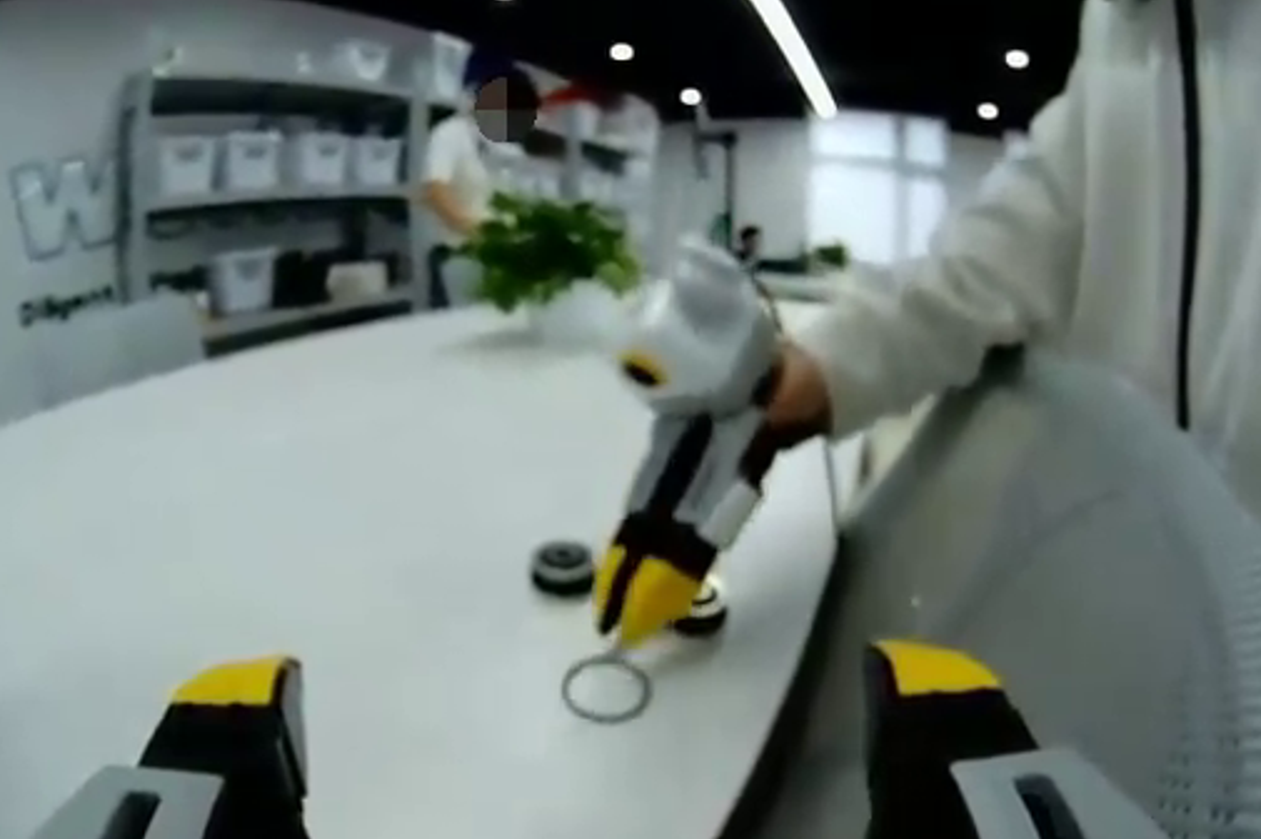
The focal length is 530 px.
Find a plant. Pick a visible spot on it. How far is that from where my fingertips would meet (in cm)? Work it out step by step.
Where the fingertips would meet: at (586, 663), depth ~ 11.6 cm
Plant: at (538, 248), depth ~ 94.2 cm
Ahead = object depth - fingertip depth = 94.2 - 11.6 = 82.6 cm
Right of the fingertips ~ -6.5 cm
Down from the fingertips ~ -36.4 cm
Distance = sqrt(ahead**2 + right**2 + down**2) = sqrt(82.6**2 + (-6.5)**2 + (-36.4)**2) = 90.5 cm
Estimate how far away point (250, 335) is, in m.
2.472
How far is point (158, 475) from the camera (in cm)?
44.7
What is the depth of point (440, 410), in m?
0.657
